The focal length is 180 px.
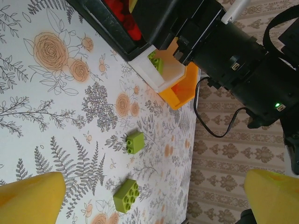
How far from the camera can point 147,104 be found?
40.4 centimetres

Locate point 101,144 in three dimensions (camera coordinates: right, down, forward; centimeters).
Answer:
(-7.4, 4.9, 27.3)

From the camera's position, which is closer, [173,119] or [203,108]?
[173,119]

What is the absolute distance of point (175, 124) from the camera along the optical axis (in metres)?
0.59

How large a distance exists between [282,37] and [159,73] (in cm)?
23.2

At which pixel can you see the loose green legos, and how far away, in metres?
(135, 142), 0.332 metres

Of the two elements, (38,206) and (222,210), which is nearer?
(38,206)

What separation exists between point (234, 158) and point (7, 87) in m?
0.85

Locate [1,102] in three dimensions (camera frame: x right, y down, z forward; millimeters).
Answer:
(-128, -8, 154)

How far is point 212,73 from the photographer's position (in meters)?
0.20

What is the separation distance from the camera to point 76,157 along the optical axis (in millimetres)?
230

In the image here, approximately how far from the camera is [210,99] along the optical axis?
0.93m

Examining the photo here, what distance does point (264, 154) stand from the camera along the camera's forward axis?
0.76 metres

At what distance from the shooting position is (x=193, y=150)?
2.916 feet

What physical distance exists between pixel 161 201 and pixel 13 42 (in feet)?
1.61

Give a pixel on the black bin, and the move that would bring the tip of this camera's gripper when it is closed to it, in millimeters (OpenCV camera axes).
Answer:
[116, 28], offset (-45, -142, 137)

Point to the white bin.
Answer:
(163, 77)

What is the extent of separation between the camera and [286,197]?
6.6 centimetres

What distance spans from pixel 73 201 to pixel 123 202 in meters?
0.09

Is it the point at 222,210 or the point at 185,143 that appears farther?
the point at 222,210
